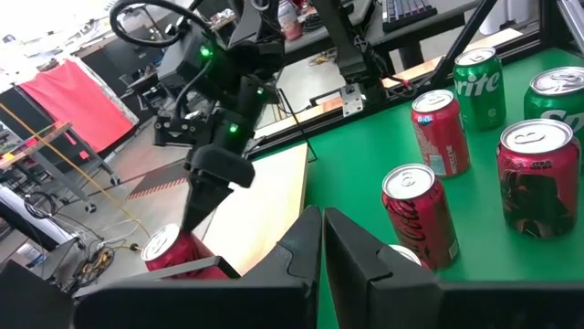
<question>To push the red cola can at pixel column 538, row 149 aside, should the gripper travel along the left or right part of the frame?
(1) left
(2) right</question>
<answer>(2)</answer>
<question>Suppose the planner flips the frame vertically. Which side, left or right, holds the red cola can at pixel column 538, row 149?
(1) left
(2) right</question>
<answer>(2)</answer>
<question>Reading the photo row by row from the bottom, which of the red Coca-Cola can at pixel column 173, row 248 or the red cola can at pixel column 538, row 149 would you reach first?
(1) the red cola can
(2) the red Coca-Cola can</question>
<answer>(2)</answer>
